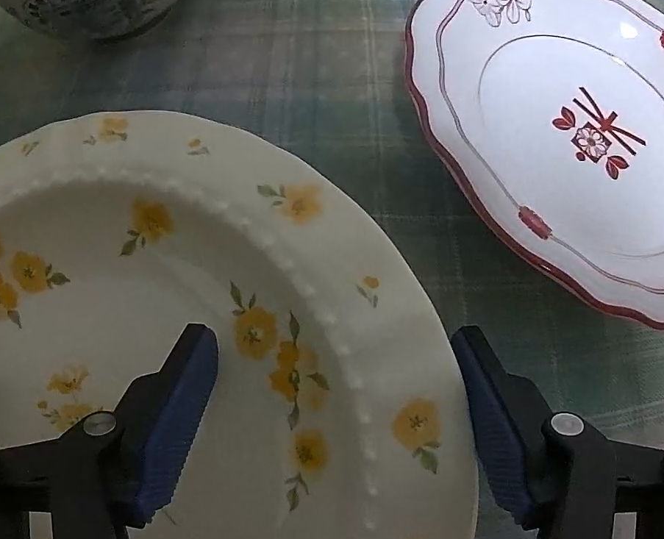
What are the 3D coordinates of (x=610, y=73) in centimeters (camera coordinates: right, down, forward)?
(13.4, -8.9, 17.1)

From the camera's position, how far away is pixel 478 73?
0.161m

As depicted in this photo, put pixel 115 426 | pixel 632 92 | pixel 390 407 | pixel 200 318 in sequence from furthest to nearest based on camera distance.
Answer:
pixel 632 92, pixel 200 318, pixel 390 407, pixel 115 426

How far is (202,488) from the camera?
113 mm

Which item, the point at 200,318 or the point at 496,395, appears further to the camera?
the point at 200,318

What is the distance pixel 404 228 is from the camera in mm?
150

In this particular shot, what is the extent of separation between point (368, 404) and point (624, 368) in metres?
0.100

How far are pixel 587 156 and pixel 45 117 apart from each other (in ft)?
0.768

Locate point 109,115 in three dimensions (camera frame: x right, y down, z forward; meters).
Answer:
(-0.070, -0.047, 0.124)

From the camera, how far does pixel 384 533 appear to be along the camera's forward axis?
8.8cm

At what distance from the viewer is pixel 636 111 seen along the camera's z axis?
0.540 ft

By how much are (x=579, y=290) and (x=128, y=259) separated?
0.425ft

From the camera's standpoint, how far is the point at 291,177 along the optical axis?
0.379 feet

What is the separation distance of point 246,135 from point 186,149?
1.7cm

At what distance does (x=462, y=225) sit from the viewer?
0.494 feet

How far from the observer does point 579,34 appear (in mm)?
173

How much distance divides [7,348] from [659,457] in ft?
0.599

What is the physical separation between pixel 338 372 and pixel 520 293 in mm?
75

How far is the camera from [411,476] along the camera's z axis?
91 millimetres

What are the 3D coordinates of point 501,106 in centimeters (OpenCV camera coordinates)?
(6.7, -6.3, 16.1)

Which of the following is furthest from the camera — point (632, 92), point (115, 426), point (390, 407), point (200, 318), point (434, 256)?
point (632, 92)

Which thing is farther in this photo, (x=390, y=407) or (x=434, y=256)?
(x=434, y=256)

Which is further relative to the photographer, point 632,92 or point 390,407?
point 632,92
